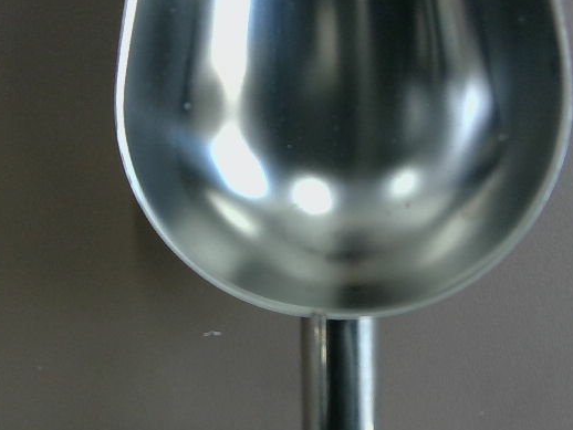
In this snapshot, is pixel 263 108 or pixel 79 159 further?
pixel 79 159

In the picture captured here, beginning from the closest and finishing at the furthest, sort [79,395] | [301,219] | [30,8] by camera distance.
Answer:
[301,219] → [30,8] → [79,395]

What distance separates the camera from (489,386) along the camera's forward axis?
0.177 meters

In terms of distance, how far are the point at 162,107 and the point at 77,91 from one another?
50 mm

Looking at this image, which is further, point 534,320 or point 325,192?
point 534,320

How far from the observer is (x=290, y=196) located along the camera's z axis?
0.127 metres

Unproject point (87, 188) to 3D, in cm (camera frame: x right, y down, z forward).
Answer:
(-6.4, -0.9, 16.4)

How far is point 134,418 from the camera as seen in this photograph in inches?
7.02

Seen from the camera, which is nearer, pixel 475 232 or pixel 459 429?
pixel 475 232

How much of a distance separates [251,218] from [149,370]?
0.082 metres

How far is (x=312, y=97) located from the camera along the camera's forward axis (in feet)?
0.420

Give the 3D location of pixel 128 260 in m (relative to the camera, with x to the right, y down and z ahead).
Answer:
(-0.052, 0.015, 0.168)

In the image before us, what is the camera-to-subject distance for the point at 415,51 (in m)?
0.129

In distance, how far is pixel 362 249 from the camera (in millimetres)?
125

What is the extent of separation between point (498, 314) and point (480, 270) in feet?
0.171

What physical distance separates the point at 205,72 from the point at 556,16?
97 millimetres

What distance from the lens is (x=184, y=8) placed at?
125 millimetres

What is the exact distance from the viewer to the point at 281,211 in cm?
12.6

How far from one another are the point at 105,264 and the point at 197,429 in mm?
66

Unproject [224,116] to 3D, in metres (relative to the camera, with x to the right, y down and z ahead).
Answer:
(-0.016, -0.025, 0.127)

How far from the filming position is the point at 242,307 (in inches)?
6.75

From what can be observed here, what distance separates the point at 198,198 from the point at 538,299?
120 mm

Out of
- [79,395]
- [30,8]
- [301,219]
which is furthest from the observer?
[79,395]
